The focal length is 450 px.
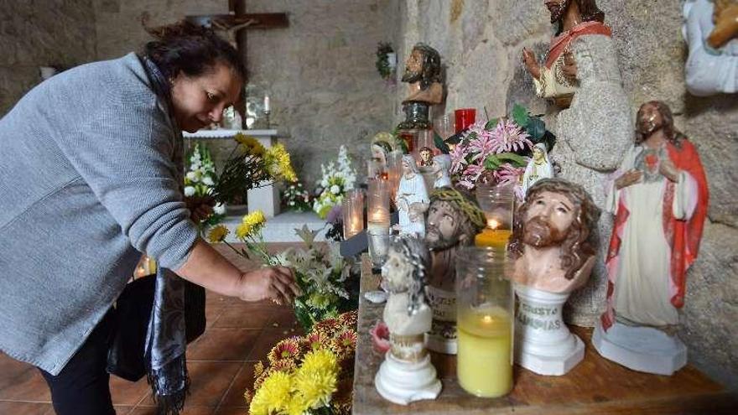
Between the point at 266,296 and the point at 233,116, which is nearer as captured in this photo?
the point at 266,296

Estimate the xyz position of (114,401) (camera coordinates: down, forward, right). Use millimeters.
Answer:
(768, 1771, -1009)

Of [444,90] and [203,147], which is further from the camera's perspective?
[203,147]

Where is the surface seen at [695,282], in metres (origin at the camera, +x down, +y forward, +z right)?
(0.13, 0.76, 0.55)

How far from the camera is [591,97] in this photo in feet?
2.83

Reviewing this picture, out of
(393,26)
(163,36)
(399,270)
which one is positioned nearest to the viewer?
(399,270)

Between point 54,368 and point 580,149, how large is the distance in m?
1.31

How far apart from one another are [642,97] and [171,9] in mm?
5937

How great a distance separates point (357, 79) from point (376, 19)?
748 millimetres

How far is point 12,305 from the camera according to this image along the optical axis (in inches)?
41.6

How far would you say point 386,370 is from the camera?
2.15ft

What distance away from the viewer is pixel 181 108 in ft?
3.81

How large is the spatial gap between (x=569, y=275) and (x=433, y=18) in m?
2.60

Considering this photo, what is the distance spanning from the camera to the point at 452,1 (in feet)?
7.81

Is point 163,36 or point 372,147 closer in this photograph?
point 163,36

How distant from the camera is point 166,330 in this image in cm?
139

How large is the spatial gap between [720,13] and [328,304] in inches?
57.2

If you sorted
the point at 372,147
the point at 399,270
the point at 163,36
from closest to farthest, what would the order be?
the point at 399,270, the point at 163,36, the point at 372,147

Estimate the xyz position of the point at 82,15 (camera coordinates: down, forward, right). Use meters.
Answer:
(-2.28, 5.31, -3.40)

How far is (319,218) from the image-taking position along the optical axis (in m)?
4.77

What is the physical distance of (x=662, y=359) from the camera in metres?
0.68

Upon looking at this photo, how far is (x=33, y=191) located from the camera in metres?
1.03

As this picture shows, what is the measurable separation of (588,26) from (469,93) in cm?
126
